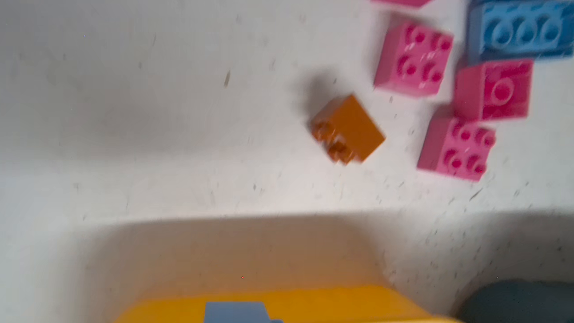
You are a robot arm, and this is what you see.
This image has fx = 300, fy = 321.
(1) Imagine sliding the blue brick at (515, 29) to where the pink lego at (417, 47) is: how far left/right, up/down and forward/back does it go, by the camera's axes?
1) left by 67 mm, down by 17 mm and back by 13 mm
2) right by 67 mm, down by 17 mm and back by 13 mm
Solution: 1
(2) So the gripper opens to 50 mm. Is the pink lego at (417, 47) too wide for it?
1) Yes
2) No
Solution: 2
